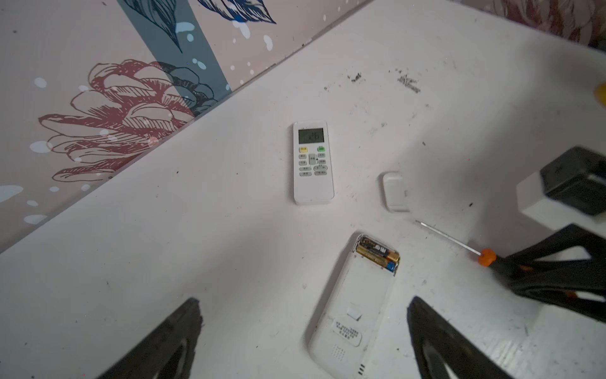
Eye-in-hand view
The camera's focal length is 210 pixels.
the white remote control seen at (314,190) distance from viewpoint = 11 inches
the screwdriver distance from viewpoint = 9 inches
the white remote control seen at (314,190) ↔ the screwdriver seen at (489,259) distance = 8 inches
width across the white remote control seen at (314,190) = 2 inches
